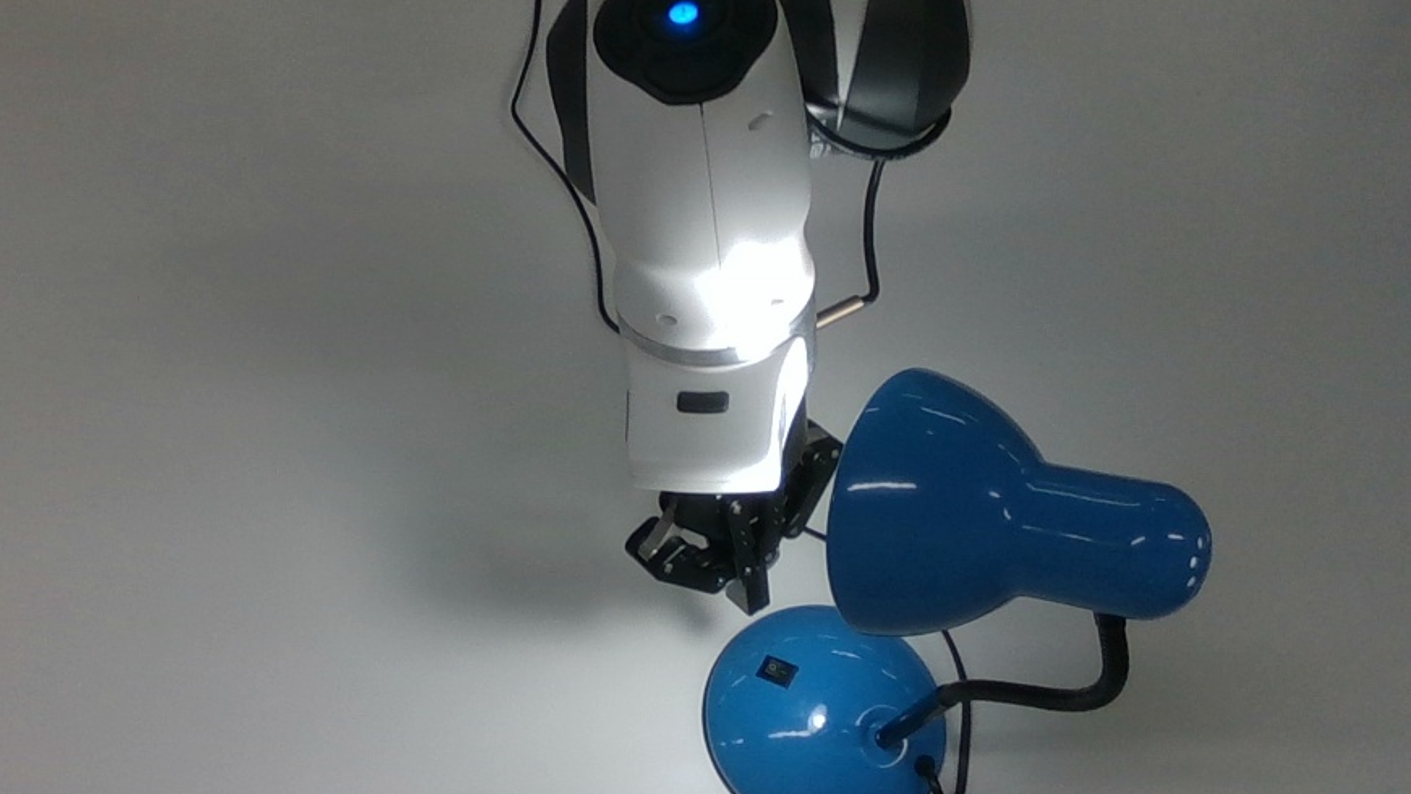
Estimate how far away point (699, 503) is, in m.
0.70
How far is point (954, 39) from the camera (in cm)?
60.6
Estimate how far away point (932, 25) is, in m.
0.60
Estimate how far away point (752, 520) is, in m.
0.74
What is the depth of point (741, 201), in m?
0.55
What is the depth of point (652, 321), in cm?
60.2
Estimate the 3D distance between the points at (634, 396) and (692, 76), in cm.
14.3
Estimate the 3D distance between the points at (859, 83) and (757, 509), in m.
0.22
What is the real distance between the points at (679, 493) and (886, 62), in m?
0.22
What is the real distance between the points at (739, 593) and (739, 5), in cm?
34.3
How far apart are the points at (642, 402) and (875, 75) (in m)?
0.17
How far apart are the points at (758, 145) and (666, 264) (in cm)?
6.2
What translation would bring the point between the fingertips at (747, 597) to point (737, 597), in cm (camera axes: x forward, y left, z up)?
-1.8, 0.8, 0.2
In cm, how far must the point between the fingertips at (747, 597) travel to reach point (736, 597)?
2.0
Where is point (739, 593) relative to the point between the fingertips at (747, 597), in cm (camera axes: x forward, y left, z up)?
-2.0, 0.7, 0.3
